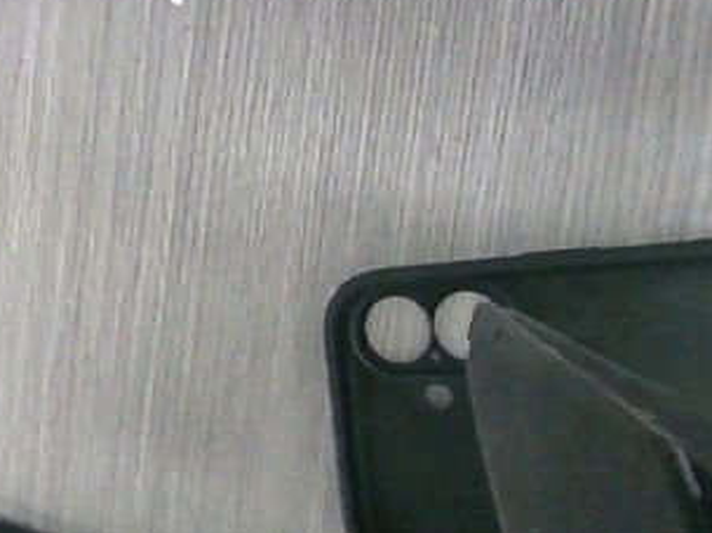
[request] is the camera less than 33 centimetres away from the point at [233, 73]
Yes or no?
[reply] Yes
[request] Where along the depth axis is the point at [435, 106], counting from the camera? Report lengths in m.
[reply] Approximately 0.225 metres
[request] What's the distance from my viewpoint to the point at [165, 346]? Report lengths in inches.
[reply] Approximately 10.0 inches
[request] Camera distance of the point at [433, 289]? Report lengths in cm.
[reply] Approximately 22.7 centimetres
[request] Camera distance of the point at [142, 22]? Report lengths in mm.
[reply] Approximately 250 millimetres
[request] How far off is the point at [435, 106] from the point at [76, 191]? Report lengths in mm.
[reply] Approximately 108 millimetres
